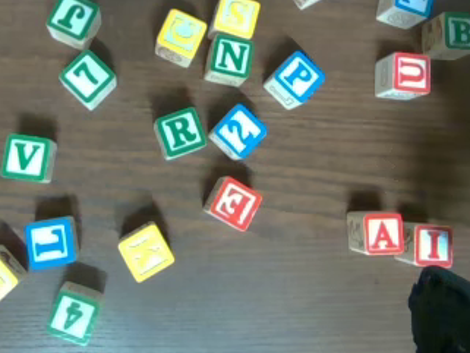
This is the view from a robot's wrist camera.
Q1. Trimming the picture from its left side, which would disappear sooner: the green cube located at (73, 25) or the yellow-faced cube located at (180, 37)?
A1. The green cube

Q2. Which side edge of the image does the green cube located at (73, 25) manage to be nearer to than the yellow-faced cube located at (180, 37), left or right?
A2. Left

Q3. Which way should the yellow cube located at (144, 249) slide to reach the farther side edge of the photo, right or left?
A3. Right

